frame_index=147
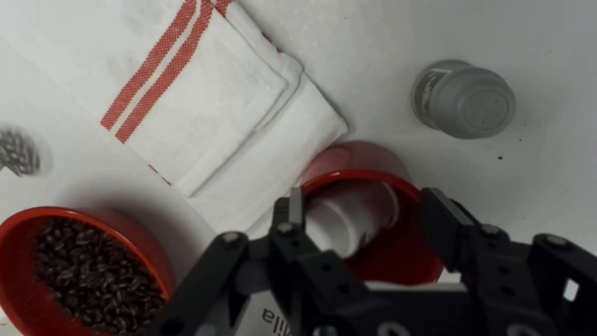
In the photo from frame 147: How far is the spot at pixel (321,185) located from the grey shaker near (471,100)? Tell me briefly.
About 0.084 m apart.
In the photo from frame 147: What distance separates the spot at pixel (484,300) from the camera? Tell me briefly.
Its depth is about 0.081 m.
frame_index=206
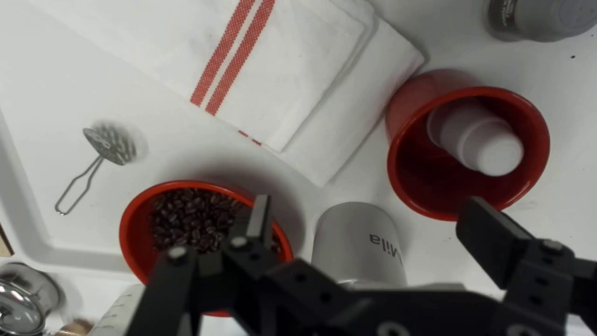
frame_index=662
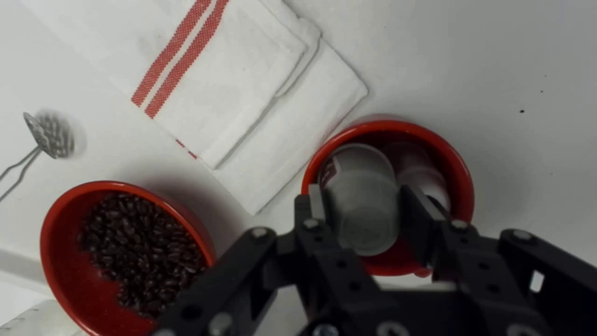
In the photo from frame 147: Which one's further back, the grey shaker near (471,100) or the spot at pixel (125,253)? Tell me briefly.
The spot at pixel (125,253), it's more distant.
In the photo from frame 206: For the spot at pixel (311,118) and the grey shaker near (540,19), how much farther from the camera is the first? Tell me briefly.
I'd say 0.102 m.
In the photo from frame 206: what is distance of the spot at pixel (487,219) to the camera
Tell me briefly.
0.135 m.
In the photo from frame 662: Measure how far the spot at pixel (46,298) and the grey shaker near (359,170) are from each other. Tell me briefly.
Looks like 0.413 m.
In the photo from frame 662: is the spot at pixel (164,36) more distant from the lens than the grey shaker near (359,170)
Yep
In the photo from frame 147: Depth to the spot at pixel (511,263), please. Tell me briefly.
I'd estimate 0.098 m.
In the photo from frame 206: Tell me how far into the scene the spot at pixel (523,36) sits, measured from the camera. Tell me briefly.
About 0.207 m from the camera.
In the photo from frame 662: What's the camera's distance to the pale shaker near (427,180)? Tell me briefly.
Its depth is about 0.187 m.
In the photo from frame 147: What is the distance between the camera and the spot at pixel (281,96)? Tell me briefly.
Approximately 0.231 m.
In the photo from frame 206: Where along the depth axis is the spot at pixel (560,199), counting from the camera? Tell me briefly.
I'd say 0.302 m.
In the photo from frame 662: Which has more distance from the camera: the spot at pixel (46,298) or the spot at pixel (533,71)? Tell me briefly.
The spot at pixel (46,298) is further.
